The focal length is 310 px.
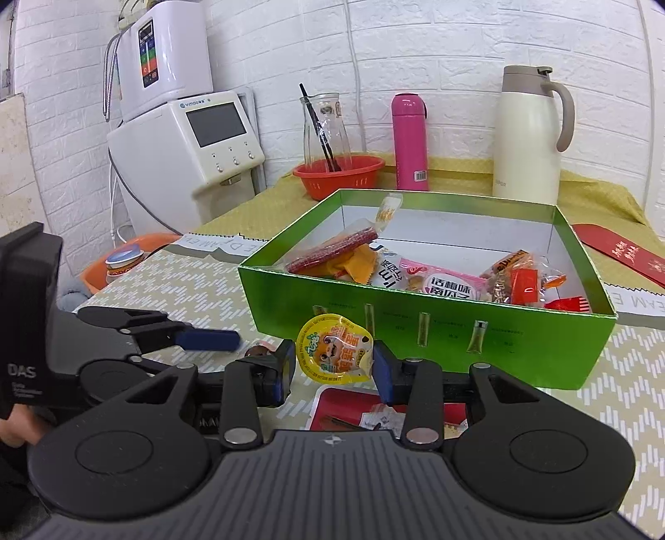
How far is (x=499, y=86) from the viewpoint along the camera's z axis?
0.463 metres

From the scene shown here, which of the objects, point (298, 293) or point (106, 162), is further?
point (106, 162)

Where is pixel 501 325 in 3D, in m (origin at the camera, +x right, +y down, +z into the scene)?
(0.100, 0.033, 0.164)

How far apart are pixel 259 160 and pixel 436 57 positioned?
0.495 metres

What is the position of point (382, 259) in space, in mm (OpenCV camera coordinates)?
(44, -9, 278)

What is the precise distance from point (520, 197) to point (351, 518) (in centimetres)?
54.8

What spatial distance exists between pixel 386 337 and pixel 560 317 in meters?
0.117

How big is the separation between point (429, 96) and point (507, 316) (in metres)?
0.547

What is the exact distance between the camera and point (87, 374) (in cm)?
11.1

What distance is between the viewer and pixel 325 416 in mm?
181

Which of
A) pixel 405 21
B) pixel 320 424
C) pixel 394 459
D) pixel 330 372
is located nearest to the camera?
pixel 394 459

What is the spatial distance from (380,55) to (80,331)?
0.678 meters

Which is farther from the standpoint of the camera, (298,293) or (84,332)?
(298,293)

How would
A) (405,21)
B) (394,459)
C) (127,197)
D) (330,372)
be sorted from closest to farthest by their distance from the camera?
(394,459) < (330,372) < (405,21) < (127,197)

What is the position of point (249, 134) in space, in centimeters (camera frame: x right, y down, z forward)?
(-21.7, -35.0, 72.5)

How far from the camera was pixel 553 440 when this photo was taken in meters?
0.045

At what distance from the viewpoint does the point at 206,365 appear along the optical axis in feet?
0.787

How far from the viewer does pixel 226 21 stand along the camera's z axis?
2.005ft

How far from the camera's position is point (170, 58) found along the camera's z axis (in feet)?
1.707

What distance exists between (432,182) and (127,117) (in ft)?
2.719

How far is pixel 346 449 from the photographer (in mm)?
53

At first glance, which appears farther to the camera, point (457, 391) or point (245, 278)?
point (245, 278)

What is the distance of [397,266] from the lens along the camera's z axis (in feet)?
0.872
